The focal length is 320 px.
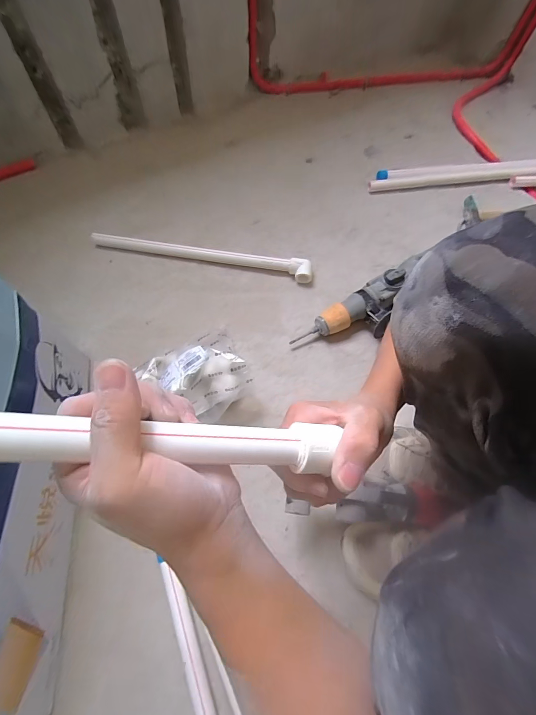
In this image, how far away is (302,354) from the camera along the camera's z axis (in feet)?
2.134

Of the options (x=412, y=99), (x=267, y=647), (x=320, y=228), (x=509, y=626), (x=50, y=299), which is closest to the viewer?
(x=509, y=626)

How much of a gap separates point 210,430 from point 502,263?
0.193 metres

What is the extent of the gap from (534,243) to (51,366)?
1.837 ft

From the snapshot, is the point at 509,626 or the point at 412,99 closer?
the point at 509,626

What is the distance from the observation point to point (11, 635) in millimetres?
360

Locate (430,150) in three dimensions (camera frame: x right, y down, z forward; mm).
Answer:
(473, -604, 920)

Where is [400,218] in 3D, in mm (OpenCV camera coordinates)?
(350, -366, 836)

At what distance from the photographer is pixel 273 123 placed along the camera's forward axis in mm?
1103

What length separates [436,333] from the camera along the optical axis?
0.192 meters

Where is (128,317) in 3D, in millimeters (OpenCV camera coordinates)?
(-297, -86, 673)

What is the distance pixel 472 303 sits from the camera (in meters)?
0.169

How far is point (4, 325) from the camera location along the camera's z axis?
0.404 metres

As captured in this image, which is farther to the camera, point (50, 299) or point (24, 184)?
point (24, 184)

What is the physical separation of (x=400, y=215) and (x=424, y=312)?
2.541ft

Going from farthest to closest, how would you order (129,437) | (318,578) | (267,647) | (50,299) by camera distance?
(50,299) → (318,578) → (267,647) → (129,437)

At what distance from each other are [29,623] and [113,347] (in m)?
0.425

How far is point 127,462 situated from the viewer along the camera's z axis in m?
0.161

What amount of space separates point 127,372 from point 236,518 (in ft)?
0.377

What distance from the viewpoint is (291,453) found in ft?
0.724

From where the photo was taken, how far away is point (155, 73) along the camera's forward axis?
860 millimetres

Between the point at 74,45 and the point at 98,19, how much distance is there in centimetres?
8.1

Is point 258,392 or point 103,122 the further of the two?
point 103,122
